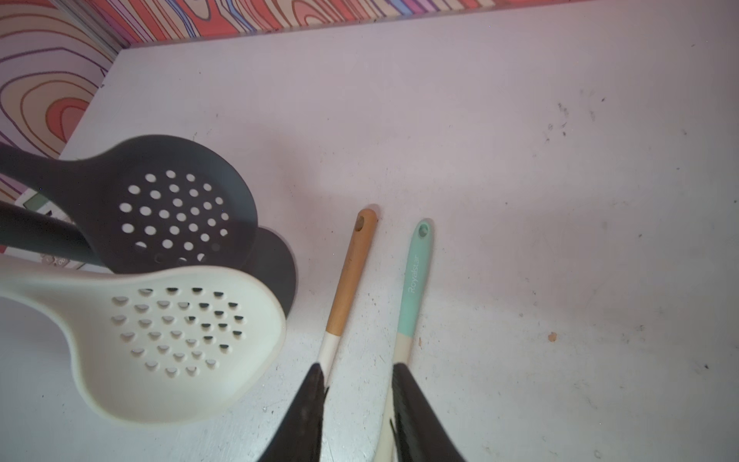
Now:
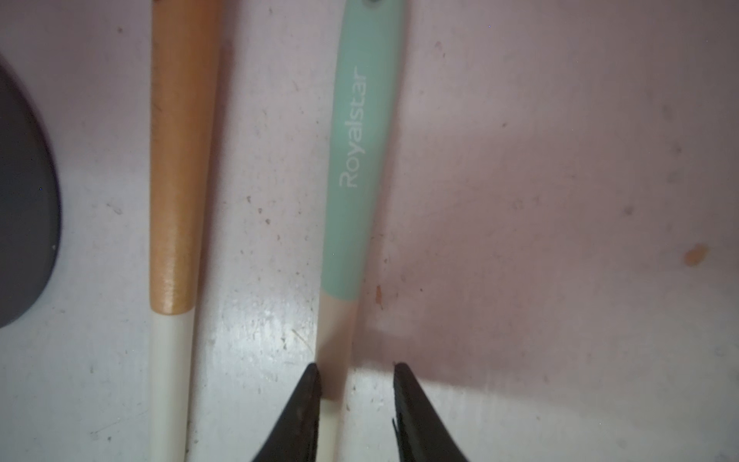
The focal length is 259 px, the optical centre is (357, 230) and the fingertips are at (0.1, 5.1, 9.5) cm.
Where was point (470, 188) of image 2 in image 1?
[457, 299]
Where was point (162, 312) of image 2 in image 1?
[330, 332]
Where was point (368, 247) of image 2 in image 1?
[416, 318]
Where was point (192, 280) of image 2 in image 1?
[342, 324]
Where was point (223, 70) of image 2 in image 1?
[367, 249]
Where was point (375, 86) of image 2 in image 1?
[421, 260]
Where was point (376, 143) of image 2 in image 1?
[421, 278]
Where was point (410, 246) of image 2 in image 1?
[434, 321]
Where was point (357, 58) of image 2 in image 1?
[416, 251]
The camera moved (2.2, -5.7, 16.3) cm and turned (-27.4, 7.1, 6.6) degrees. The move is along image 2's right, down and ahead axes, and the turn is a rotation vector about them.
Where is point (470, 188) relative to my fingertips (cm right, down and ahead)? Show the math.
Same point in image 1: (457, 299)
Lens distortion: small
Without the rotation = (457, 299) rotated by (27.4, -7.1, -6.6) degrees = (421, 163)
Disparity in x = 421 - 470 = -49 px
Pixels from centre = 421 - 357 = 64 px
Depth = (focal length × move right - pixels from centre × move ahead) / disparity = (259 × 2.2 - 64 × 16.3) / (-49) = (569.8 - 1043.2) / (-49) = -473.4 / (-49) = 9.7 cm
Right of the camera ≈ 4.2 cm
Down from the camera ≈ -1.4 cm
Offset = (right, down, depth) - fingertips = (4.2, -1.4, 9.7) - (0.1, 5.1, 9.5) = (4.1, -6.5, 0.2) cm
Is that point where the fingertips would close? no
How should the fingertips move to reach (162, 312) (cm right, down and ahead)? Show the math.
Same point in image 1: (330, 332)
Lens distortion: small
Without the rotation = (330, 332) rotated by (27.4, -7.1, -6.6) degrees = (304, 208)
Disparity in x = 304 - 162 = 142 px
Pixels from centre = 304 - 357 = -53 px
Depth = (focal length × move right - pixels from centre × move ahead) / disparity = (259 × 2.2 - (-53) × 16.3) / 142 = (569.8 - (-863.9)) / 142 = 1433.7 / 142 = 10.1 cm
Right of the camera ≈ -7.6 cm
Down from the camera ≈ 3.0 cm
Offset = (right, down, depth) - fingertips = (-7.6, 3.0, 10.1) - (0.1, 5.1, 9.5) = (-7.7, -2.1, 0.6) cm
Is that point where the fingertips would close? no
